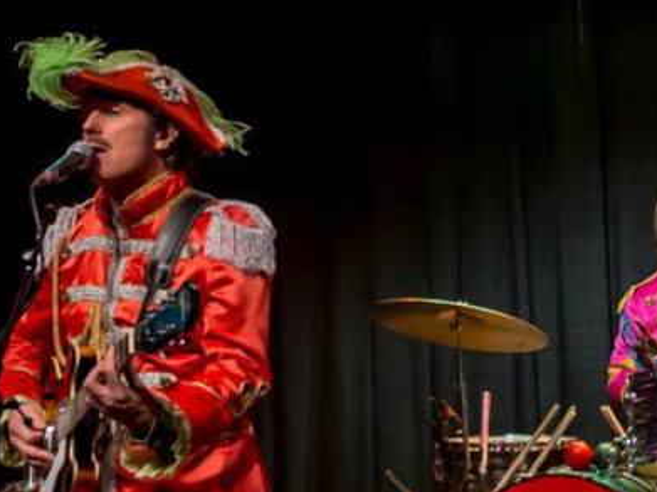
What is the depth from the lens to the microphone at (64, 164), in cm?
336.9
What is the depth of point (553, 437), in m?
6.75
